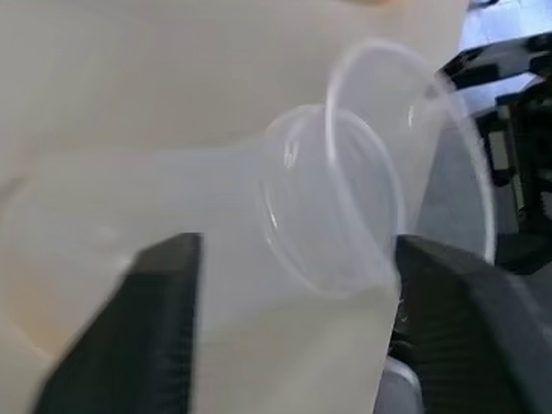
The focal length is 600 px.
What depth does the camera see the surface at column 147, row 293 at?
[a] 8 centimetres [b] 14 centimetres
a

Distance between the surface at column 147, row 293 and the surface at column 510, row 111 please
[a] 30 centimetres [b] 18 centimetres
a

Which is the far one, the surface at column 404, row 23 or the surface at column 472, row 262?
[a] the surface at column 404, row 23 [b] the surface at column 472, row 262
a

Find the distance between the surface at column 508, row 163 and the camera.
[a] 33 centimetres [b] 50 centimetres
a

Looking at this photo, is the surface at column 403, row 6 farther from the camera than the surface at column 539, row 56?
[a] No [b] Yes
b

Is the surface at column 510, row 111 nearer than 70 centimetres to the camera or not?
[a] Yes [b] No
a

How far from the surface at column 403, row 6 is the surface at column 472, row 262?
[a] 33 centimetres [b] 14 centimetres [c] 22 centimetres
a

